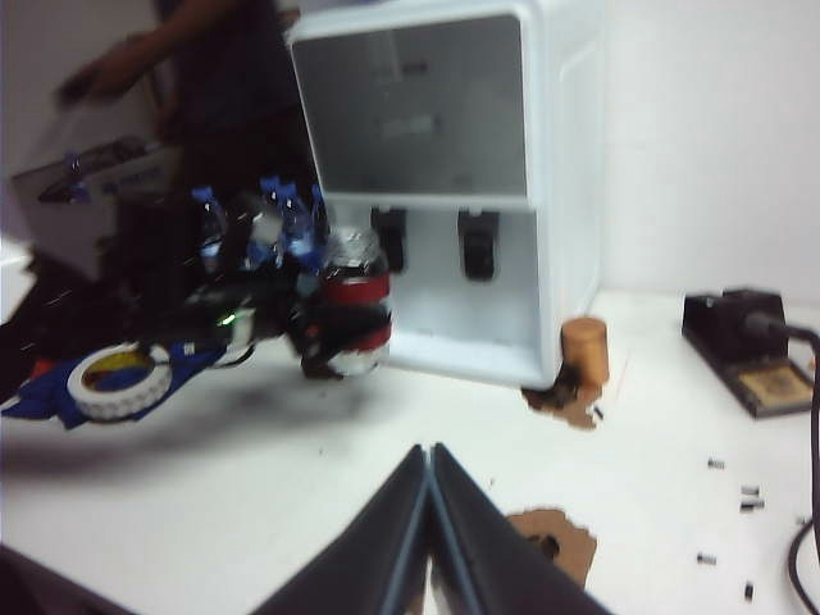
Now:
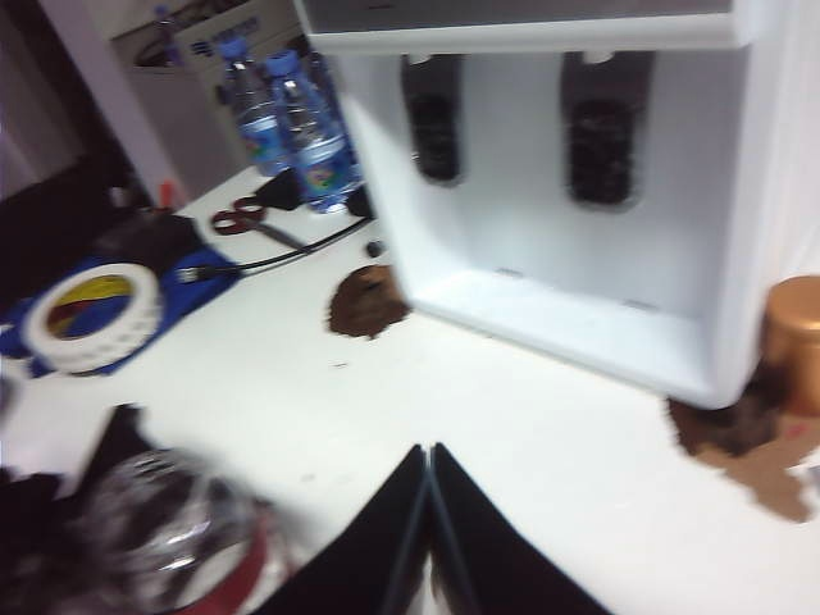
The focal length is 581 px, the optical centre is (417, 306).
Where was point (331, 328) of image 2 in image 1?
[307, 376]
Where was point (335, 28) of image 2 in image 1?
[340, 193]
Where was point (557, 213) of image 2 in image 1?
[456, 290]
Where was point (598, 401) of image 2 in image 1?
[486, 393]
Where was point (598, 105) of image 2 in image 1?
[477, 233]
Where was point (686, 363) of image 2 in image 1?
[529, 367]
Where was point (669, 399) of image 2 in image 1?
[522, 388]
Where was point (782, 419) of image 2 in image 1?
[578, 391]
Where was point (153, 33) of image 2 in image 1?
[56, 174]
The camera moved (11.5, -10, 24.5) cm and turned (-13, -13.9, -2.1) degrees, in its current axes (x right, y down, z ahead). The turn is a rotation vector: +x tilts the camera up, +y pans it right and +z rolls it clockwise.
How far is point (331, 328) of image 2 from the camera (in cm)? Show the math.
Match in image 1: (307, 376)
Lens distortion: small
Corrected for the turn = (307, 376) rotated by (13, 13.9, 2.1) degrees = (450, 241)
Disparity in x = 450 - 331 = 119 px
Pixels from centre = 450 - 417 = 33 px
Depth = (focal length · move right - pixels from centre · move ahead) / disparity = (581 · 11.5 - 33 · 24.5) / 119 = (6681.5 - 808.5) / 119 = 5873 / 119 = 49.4 cm
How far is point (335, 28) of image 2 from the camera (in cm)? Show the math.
Match in image 1: (340, 193)
Lens distortion: small
Corrected for the turn = (340, 193) rotated by (13, 13.9, 2.1) degrees = (489, 47)
Disparity in x = 489 - 335 = 154 px
Pixels from centre = 489 - 417 = 72 px
Depth = (focal length · move right - pixels from centre · move ahead) / disparity = (581 · 11.5 - 72 · 24.5) / 154 = (6681.5 - 1764) / 154 = 4917.5 / 154 = 31.9 cm
